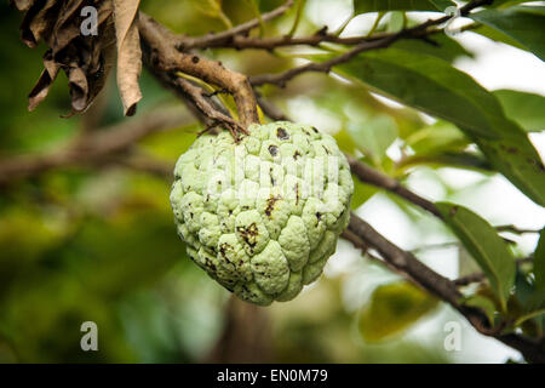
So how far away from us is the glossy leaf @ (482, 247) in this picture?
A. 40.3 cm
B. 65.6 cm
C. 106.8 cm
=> A
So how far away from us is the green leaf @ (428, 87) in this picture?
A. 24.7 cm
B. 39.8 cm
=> B
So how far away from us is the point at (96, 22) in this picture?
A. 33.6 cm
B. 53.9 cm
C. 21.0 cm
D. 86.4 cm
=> A
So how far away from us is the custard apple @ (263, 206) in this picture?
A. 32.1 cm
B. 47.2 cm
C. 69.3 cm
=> A
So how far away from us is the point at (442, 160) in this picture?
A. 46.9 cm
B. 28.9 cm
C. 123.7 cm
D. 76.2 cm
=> A
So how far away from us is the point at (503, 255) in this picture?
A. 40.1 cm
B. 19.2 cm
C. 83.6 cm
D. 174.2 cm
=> A
